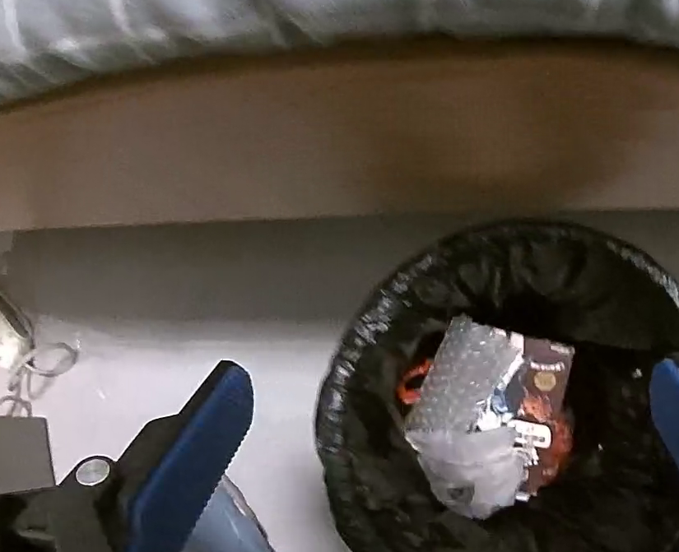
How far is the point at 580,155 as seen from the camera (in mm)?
243

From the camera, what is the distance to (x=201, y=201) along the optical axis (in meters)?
0.319

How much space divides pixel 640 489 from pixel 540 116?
1.009 feet

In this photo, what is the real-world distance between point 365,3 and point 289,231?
0.500 meters

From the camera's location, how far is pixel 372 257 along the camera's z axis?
601 mm

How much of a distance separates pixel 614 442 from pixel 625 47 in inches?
13.92

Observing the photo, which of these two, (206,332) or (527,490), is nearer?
(527,490)

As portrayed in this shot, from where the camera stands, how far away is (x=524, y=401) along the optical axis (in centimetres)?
42.6

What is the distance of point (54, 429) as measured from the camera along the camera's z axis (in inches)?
24.13

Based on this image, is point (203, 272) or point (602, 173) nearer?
point (602, 173)

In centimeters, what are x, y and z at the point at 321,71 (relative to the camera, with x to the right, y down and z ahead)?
(-0.9, -7.9, 18.7)

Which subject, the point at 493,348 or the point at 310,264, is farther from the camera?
the point at 310,264

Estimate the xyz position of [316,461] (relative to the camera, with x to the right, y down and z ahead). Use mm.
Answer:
(-33, 213, 560)

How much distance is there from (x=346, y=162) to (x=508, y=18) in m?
0.142

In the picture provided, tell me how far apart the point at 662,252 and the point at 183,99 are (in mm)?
580

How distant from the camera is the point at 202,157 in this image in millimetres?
258

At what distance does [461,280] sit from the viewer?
0.360 m

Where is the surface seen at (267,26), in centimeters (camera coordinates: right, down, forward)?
(-2.5, -7.3, 13.8)

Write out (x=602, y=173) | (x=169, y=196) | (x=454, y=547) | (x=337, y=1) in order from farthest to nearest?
(x=454, y=547) → (x=169, y=196) → (x=602, y=173) → (x=337, y=1)

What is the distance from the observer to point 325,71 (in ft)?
0.616

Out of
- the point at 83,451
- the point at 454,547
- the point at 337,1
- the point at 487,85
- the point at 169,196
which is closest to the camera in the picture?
the point at 337,1

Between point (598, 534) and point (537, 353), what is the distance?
0.169 m

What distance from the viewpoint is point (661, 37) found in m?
0.127
